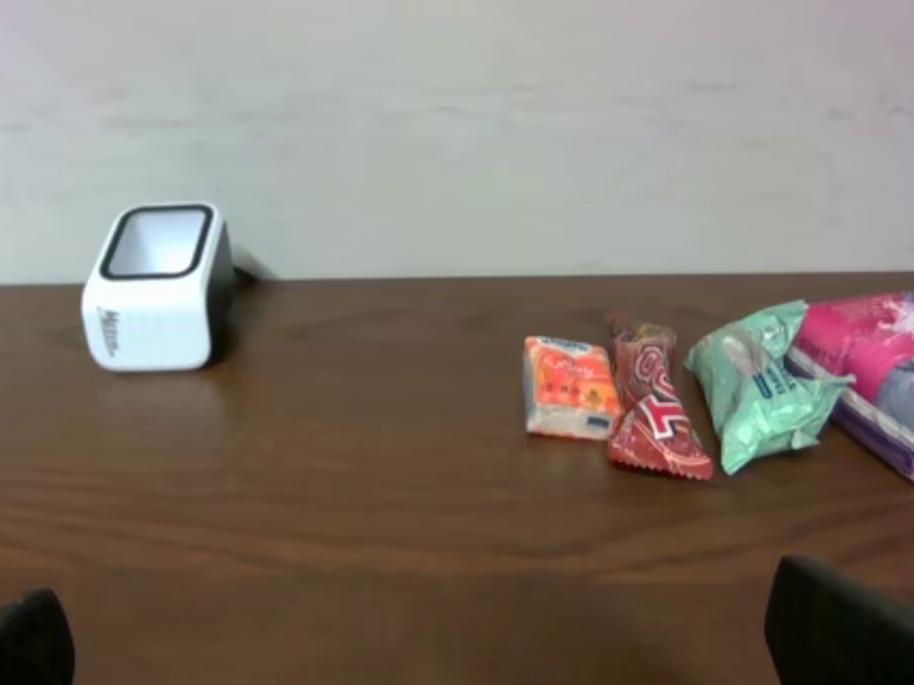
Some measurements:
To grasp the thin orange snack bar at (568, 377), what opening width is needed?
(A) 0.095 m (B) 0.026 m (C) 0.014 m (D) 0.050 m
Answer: D
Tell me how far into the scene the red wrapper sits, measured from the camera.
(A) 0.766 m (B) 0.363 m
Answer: B
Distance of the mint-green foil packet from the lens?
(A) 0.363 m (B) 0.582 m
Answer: A
